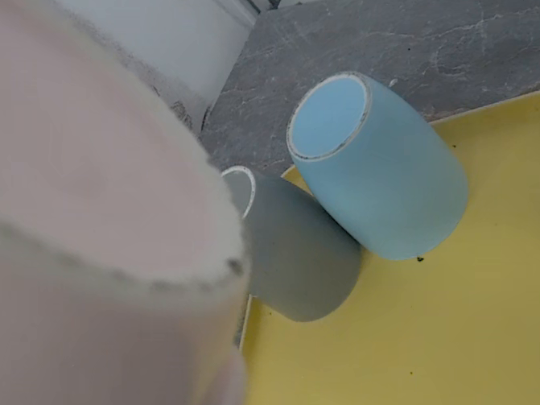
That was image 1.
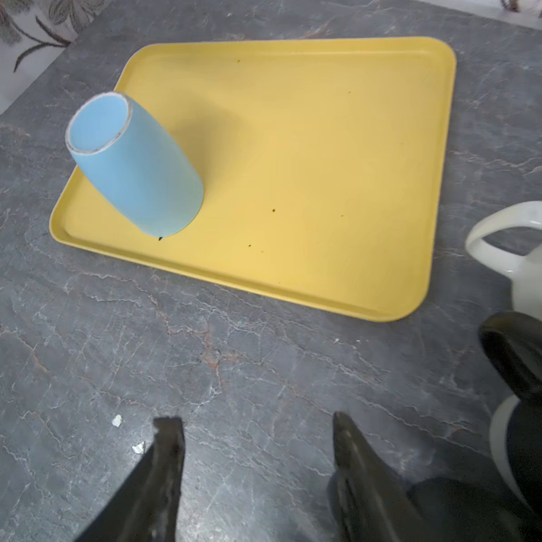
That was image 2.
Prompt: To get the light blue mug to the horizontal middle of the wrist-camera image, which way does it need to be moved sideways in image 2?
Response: right

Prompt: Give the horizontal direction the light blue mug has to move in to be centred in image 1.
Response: left

